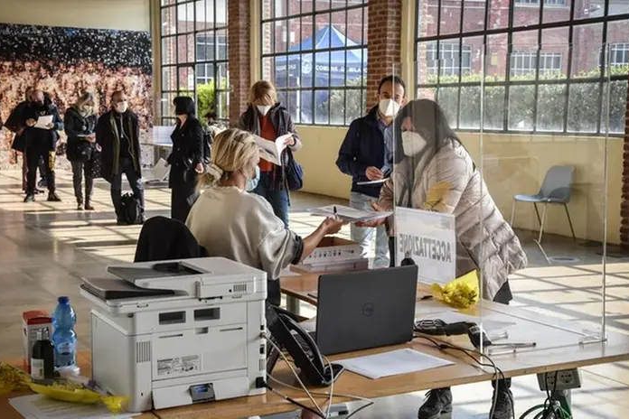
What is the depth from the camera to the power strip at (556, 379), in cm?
285.0
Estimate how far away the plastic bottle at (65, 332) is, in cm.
262.9
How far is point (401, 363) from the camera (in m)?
2.60
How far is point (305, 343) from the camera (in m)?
2.45
